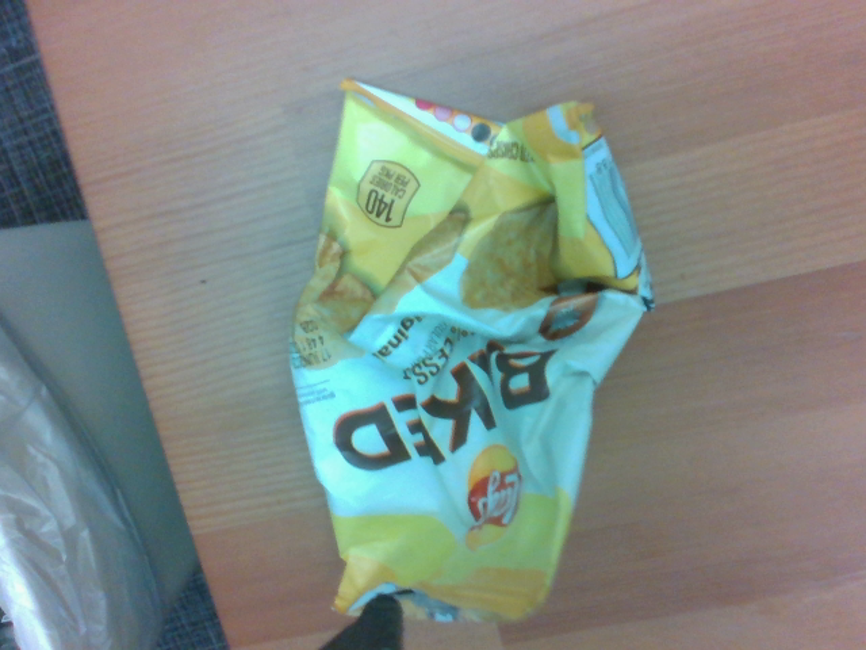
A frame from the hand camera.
Operator: How long is the chip bag in reality? Measure in m. No need to be exact.
Robot: 0.14 meters
